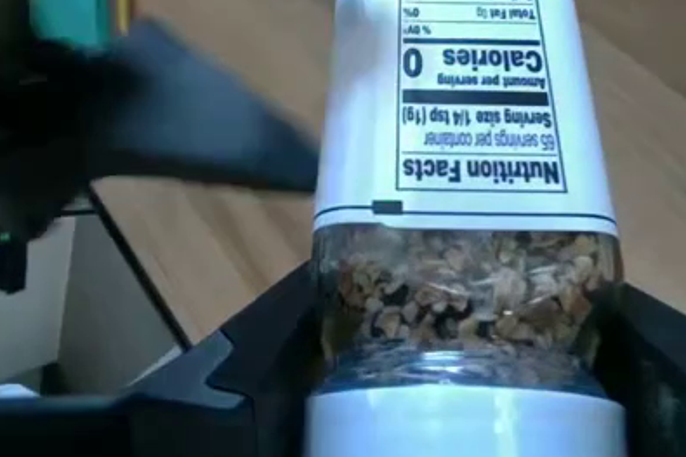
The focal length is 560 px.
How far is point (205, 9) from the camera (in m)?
0.295
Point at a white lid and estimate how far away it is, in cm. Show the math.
Pixel: (428, 437)
Opposite edges: (306, 439), (624, 439)
Size in pixels = 624 - 306 = 318 px
Physical size ≈ 3.9 cm
Distance = focal length * physical size / size in pixels = 560 * 3.9 / 318 = 6.9 cm
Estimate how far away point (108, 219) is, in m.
0.444
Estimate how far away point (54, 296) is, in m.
2.707
